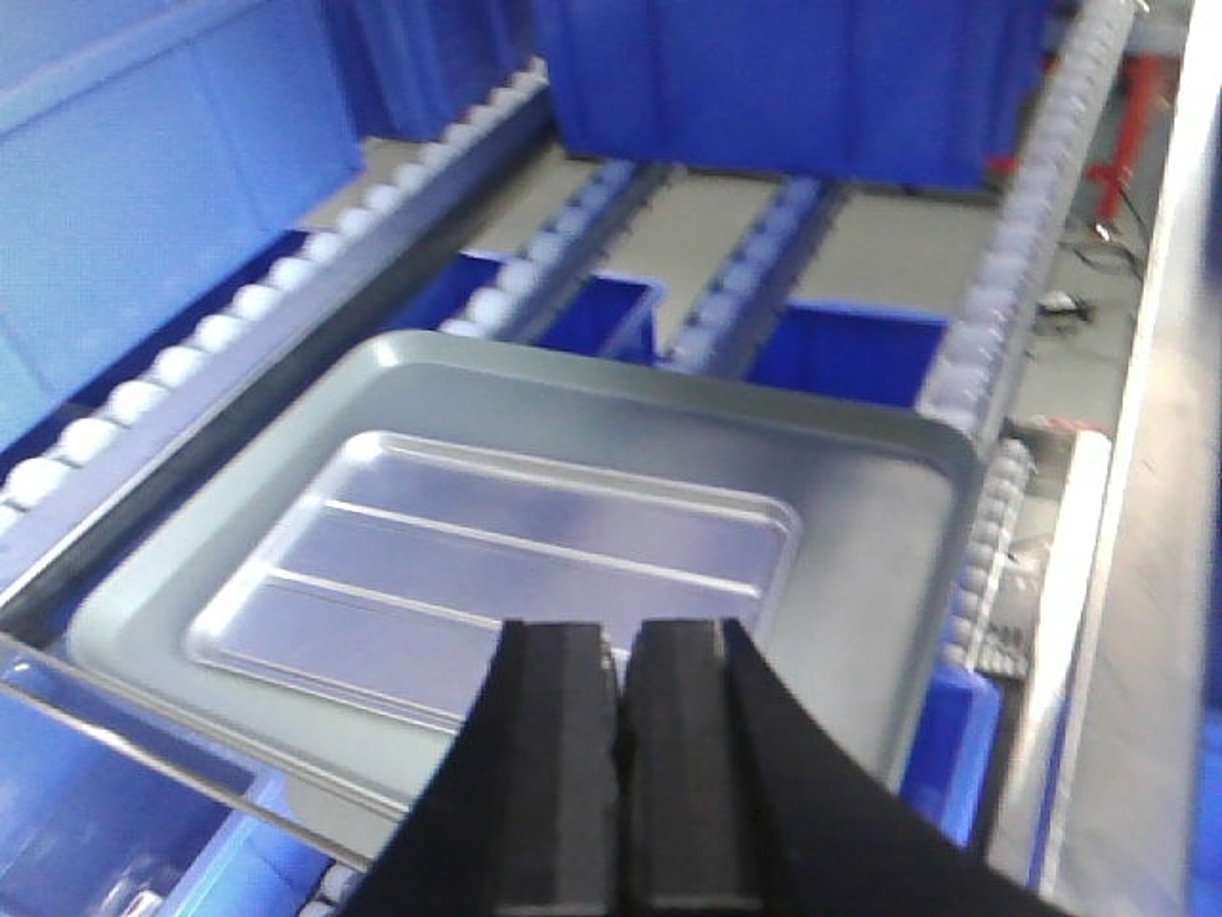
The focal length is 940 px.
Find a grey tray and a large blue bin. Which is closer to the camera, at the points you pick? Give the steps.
Grey tray: at (875, 486), depth ≈ 43.9 cm
Large blue bin: at (881, 90), depth ≈ 64.4 cm
Comparison: 43.9 < 64.4
Answer: grey tray
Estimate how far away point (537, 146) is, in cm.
80.7
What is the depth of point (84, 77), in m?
0.495
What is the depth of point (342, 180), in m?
0.710
